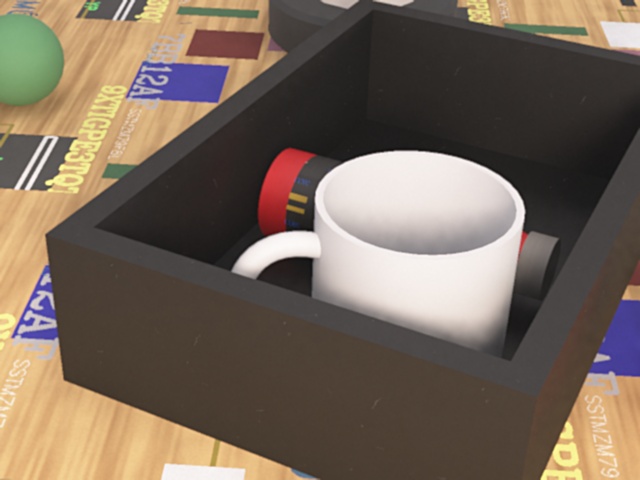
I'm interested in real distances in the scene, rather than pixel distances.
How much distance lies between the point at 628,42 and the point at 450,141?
22.7cm

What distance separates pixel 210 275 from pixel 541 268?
164 mm

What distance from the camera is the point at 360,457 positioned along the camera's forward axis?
405mm

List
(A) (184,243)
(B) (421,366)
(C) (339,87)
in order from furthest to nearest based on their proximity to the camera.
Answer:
(C) (339,87) → (A) (184,243) → (B) (421,366)

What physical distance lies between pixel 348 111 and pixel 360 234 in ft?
0.600

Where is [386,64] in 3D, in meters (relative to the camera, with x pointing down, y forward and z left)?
(-0.106, 0.651, -0.040)

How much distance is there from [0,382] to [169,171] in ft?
0.380

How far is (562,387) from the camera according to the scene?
1.340 feet

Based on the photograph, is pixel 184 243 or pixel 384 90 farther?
pixel 384 90

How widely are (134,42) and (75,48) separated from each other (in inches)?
1.64

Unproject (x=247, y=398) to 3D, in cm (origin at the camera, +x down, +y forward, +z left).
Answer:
(6.1, 41.8, 2.8)

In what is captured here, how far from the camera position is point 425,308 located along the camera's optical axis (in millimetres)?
409

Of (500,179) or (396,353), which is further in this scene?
(500,179)

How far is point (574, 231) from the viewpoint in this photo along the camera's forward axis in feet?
1.884

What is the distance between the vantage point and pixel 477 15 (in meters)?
0.837

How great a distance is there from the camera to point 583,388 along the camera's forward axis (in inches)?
18.61

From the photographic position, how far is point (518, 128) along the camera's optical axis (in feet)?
2.074

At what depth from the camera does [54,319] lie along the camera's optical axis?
501mm

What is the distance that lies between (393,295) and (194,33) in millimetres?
436

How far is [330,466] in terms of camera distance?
0.415 metres

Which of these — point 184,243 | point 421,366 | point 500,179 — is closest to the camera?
point 421,366

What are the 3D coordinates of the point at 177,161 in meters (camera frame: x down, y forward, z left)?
(-0.035, 0.477, 0.063)

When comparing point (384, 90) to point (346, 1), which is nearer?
point (384, 90)
